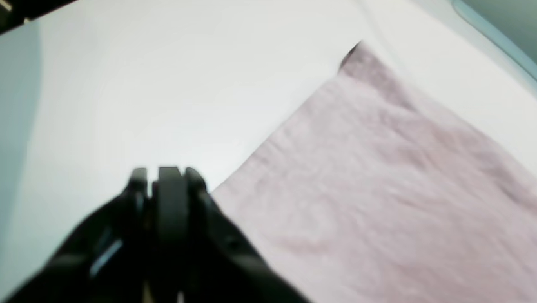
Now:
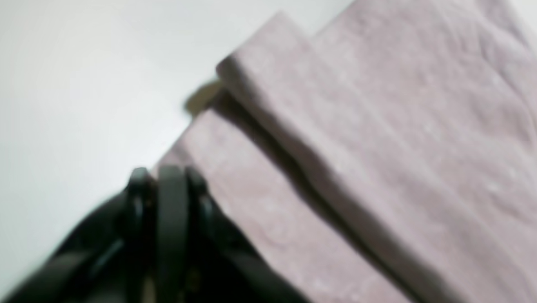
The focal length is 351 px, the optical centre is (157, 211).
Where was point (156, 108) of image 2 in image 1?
[210, 159]
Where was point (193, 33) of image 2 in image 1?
[222, 125]
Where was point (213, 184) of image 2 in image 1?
[241, 191]
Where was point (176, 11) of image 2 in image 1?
[213, 115]
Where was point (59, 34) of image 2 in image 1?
[162, 130]
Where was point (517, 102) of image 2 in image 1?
[408, 145]
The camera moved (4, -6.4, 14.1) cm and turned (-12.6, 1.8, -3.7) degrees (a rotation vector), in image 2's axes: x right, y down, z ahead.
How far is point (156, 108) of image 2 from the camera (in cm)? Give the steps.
In image 1: (210, 159)
Lens distortion: small
Without the rotation = (210, 159) rotated by (12.6, -1.8, 3.7) degrees = (207, 80)
Shift in x = 207 - 156 = 51 px
Pixels from centre = 207 - 157 = 50 px
Depth = (focal length * move right - pixels from centre * move ahead) / shift = (351 * 4 - 50 * 14.1) / 51 = (1404 - 705) / 51 = 699 / 51 = 13.7 cm
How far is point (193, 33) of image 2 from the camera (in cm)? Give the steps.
In image 1: (222, 125)
Lens distortion: small
Without the rotation = (222, 125) rotated by (12.6, -1.8, 3.7) degrees = (224, 42)
Shift in x = 224 - 193 = 31 px
Pixels from centre = 224 - 157 = 67 px
Depth = (focal length * move right - pixels from centre * move ahead) / shift = (351 * 4 - 67 * 14.1) / 31 = (1404 - 944.7) / 31 = 459.3 / 31 = 14.8 cm
